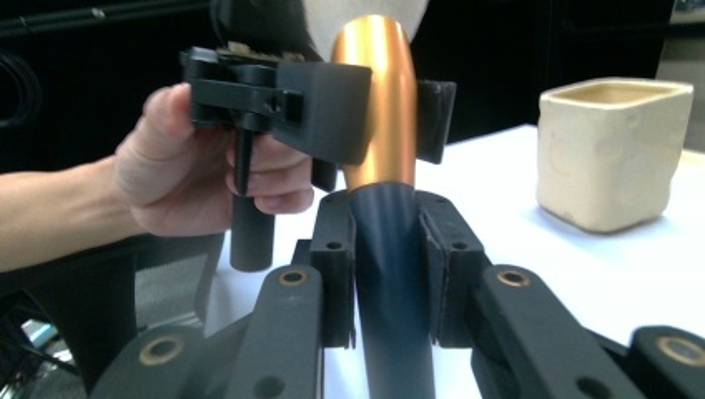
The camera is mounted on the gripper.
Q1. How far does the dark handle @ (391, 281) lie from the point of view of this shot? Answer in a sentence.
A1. The camera sees the dark handle @ (391, 281) at a depth of 3.0 in.

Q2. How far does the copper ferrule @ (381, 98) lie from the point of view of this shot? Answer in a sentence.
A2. The camera sees the copper ferrule @ (381, 98) at a depth of 3.3 in.

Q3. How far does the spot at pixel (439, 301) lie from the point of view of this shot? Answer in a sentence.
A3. The camera sees the spot at pixel (439, 301) at a depth of 2.9 in.

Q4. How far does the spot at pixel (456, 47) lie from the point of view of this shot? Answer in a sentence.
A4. The camera sees the spot at pixel (456, 47) at a depth of 42.1 in.

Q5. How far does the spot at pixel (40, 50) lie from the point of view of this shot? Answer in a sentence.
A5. The camera sees the spot at pixel (40, 50) at a depth of 42.0 in.

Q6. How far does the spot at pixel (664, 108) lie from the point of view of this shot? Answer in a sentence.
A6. The camera sees the spot at pixel (664, 108) at a depth of 10.0 in.

